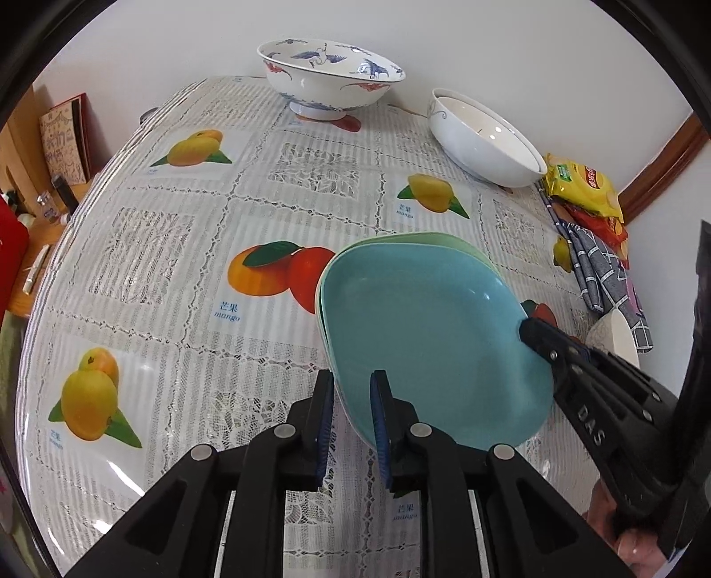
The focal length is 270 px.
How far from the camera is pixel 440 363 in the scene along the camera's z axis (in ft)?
0.533

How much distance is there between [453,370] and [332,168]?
0.206 metres

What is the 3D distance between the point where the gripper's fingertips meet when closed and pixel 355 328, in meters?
0.034

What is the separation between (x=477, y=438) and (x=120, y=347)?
0.762 feet

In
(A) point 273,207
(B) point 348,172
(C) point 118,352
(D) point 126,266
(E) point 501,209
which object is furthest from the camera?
(E) point 501,209

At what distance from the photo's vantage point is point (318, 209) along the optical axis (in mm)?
212

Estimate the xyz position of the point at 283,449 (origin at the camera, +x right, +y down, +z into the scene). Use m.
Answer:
(-0.019, 0.040, 0.070)

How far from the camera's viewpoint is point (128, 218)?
162mm

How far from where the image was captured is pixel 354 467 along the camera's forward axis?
0.146 meters

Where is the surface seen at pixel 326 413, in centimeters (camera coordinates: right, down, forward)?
(-0.8, 3.6, 9.0)

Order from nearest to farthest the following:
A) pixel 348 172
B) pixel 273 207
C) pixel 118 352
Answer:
pixel 118 352, pixel 273 207, pixel 348 172

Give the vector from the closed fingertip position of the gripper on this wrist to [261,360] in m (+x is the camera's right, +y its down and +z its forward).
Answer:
(-0.054, -0.004, 0.027)

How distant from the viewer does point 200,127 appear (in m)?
0.221

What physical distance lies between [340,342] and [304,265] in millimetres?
71

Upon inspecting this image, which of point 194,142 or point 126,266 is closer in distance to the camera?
point 126,266

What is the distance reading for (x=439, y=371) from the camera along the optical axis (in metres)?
0.160

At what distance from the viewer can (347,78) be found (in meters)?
0.194

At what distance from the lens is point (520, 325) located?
0.163m

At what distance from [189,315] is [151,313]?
0.029 meters

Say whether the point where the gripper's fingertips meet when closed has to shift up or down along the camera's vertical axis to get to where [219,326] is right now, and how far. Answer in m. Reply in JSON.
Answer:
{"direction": "up", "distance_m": 0.024}

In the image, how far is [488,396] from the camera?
0.501 feet

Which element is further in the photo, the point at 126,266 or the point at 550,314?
the point at 550,314

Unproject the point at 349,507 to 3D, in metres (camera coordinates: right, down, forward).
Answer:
(-0.001, 0.119, 0.134)

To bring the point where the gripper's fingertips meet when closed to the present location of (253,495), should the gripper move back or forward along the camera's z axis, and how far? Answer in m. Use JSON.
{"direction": "back", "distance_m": 0.080}

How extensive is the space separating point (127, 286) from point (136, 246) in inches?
1.36

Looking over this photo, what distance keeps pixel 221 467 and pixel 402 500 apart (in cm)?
13.0

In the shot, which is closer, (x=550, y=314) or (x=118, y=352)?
(x=118, y=352)
